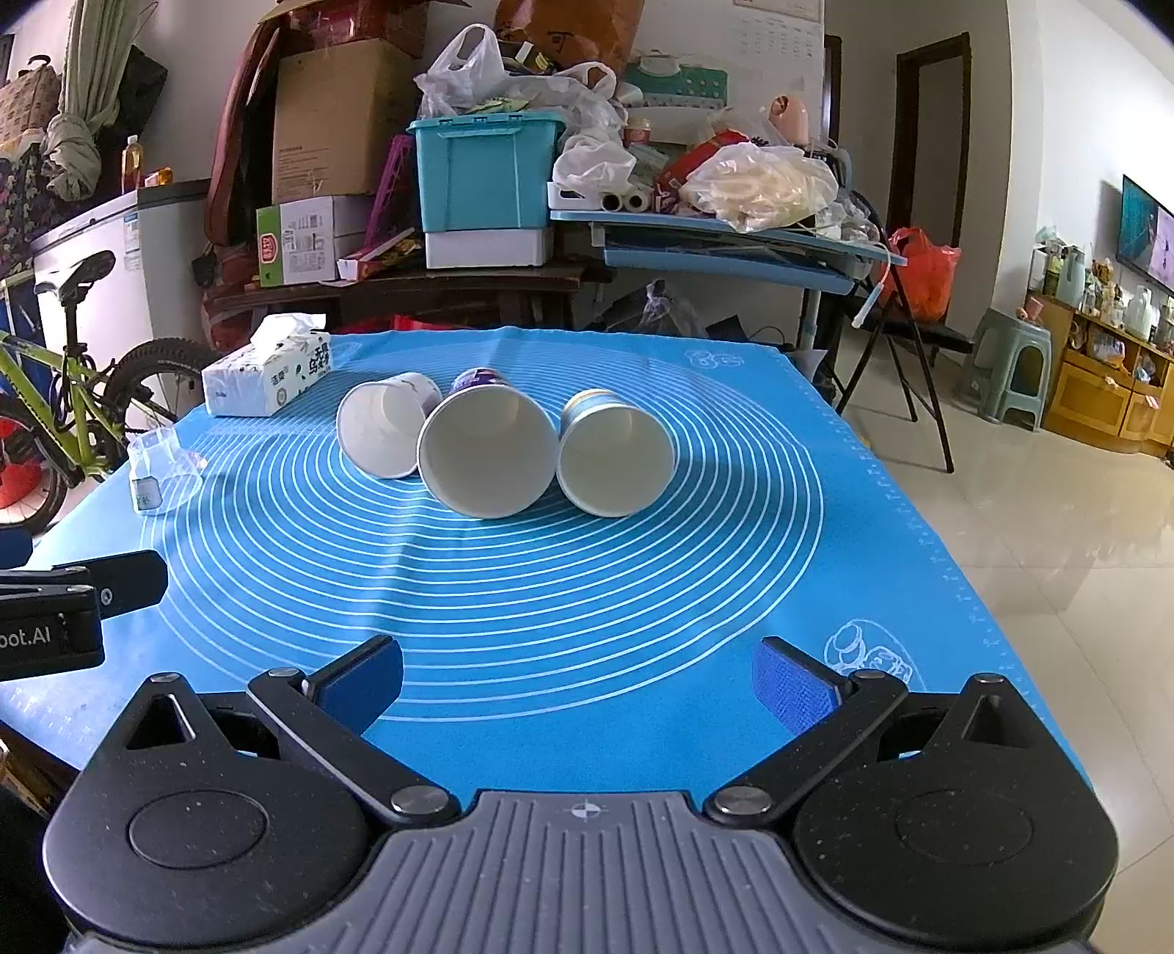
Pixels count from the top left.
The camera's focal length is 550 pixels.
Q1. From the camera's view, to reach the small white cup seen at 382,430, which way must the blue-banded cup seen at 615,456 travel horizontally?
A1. Left

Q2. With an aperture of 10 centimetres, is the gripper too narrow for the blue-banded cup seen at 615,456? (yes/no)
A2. No

